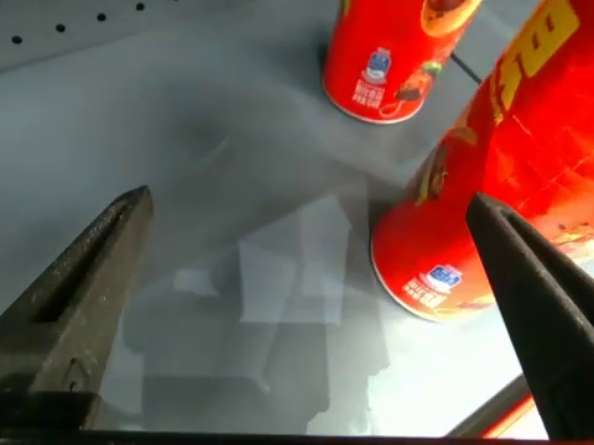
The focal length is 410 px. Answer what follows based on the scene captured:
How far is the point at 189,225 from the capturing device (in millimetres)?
214

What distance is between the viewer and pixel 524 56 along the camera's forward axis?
12.2cm

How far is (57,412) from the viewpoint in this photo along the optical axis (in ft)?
0.217

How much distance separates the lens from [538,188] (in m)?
0.126

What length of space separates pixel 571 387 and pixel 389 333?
119 mm

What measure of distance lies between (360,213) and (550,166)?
0.118 meters

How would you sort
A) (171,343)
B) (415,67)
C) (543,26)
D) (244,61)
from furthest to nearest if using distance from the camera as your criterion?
(244,61), (415,67), (171,343), (543,26)

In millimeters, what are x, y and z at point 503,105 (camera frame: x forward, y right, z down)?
(128, 61, -35)

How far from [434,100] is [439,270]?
5.86 inches

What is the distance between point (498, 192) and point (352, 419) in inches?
4.43

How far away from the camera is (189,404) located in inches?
6.82

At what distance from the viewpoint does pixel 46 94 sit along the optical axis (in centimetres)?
23.6

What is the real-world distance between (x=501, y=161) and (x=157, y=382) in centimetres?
15.8

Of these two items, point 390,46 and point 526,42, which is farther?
point 390,46

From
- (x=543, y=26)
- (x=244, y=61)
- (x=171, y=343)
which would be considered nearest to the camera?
(x=543, y=26)

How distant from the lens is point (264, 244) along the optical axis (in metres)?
0.215

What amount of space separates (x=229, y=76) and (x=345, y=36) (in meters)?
0.080

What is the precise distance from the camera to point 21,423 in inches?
2.43

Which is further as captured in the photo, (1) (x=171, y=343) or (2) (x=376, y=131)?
(2) (x=376, y=131)

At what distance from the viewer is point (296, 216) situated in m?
0.226

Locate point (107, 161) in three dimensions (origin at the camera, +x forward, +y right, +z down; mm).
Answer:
(225, -106, -34)

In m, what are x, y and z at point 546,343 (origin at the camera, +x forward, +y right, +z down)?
(0.093, 0.054, 0.026)
